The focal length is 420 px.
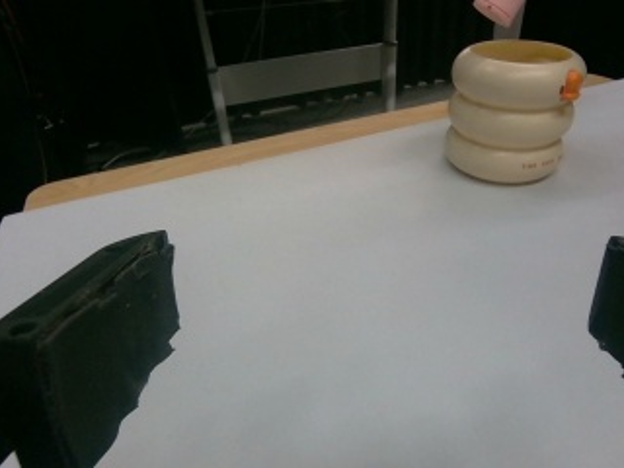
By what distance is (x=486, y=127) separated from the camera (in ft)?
1.078

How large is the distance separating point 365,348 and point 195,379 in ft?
0.292

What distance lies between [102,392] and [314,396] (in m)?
0.152

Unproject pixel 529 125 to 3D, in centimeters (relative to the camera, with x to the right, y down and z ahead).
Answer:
(16.7, -8.3, 31.3)

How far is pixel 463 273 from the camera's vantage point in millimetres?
266

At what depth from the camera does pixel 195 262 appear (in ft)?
0.979

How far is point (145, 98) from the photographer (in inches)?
64.19

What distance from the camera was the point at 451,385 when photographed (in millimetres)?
203

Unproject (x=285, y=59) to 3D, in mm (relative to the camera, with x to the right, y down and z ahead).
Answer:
(-105, -710, 1732)

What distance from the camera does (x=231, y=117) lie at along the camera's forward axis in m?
2.173

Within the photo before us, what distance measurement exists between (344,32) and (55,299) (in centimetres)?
212.1

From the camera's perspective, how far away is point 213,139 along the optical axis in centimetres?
195.2

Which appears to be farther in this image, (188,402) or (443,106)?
(443,106)

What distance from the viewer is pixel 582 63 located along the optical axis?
0.307 meters

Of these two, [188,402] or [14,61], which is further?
[14,61]

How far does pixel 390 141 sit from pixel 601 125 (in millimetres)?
234

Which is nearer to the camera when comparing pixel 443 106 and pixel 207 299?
pixel 207 299
